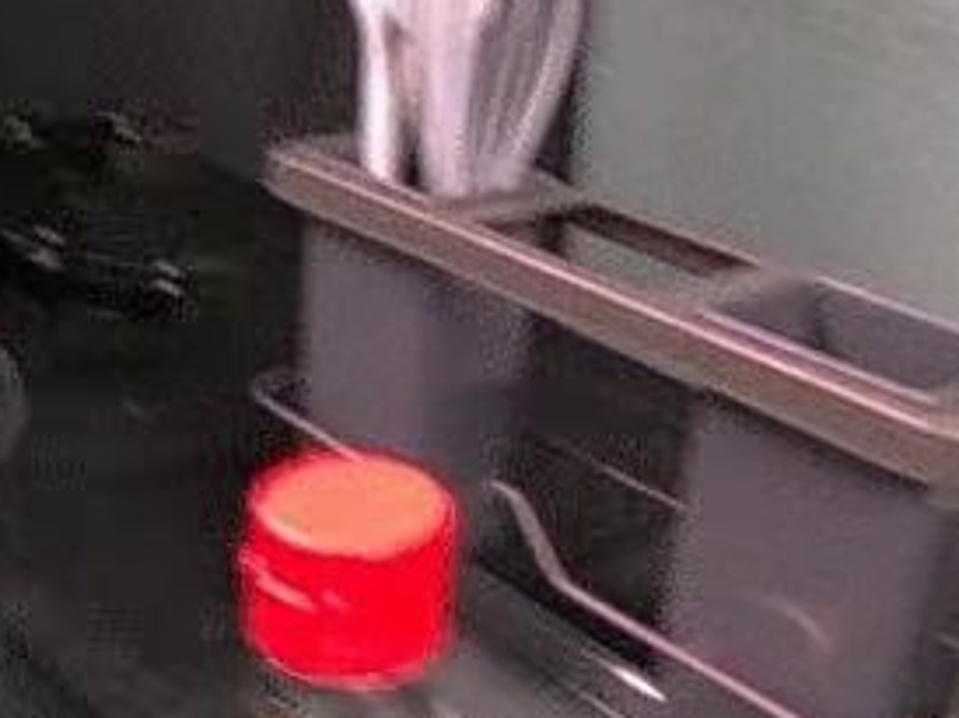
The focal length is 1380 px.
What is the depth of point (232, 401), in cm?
61.0
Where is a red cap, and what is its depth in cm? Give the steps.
Location: (351, 537)
Edges: (336, 685), (354, 458)
Span in pixels = √((354 - 336)² + (685 - 458)²) = 228 px
Actual span ≈ 3.4 cm
Depth = focal length × actual span / span in pixels = 1380 × 3.4 / 228 = 20.6 cm
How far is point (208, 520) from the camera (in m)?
0.519
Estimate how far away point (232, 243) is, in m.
0.814
